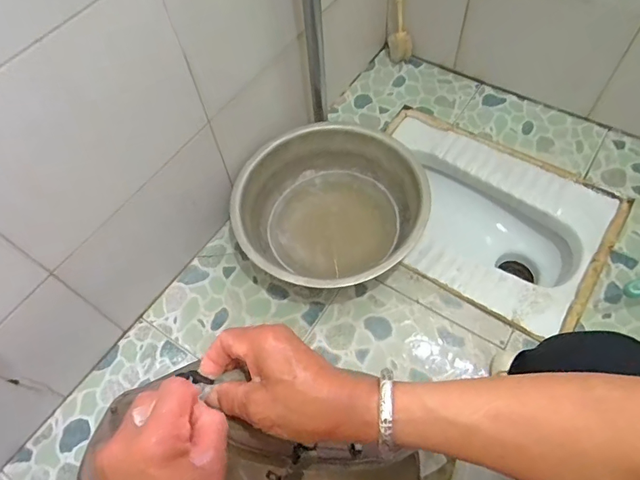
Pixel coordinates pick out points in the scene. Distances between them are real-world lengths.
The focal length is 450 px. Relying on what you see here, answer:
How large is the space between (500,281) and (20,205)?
76.6cm

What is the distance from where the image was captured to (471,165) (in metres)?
0.998

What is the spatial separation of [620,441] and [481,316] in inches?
22.67

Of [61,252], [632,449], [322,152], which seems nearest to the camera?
[632,449]

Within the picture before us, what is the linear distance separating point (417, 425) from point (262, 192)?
26.40 inches

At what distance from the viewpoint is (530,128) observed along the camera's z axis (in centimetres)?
101.9

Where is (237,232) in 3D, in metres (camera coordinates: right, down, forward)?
(-0.146, -0.014, 0.787)

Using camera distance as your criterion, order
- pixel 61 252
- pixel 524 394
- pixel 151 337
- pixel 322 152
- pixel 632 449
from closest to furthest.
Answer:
pixel 632 449 → pixel 524 394 → pixel 61 252 → pixel 151 337 → pixel 322 152

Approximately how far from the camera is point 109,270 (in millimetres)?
703

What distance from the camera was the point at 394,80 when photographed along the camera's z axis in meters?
1.129

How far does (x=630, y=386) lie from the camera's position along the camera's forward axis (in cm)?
24.9

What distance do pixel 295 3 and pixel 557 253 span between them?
728 mm

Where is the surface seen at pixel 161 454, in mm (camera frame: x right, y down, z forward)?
(-88, 118, 247)

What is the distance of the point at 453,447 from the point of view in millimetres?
266

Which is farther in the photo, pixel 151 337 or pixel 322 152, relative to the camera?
pixel 322 152

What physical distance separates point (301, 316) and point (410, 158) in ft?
1.175

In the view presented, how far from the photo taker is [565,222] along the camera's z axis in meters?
0.908

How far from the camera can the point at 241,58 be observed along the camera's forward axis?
75.1cm

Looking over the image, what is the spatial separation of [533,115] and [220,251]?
78.7cm

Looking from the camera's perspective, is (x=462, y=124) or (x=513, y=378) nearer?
(x=513, y=378)

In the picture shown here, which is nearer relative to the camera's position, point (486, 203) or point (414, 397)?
point (414, 397)

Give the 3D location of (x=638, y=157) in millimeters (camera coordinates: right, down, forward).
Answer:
(682, -176, 956)

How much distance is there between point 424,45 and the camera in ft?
3.662
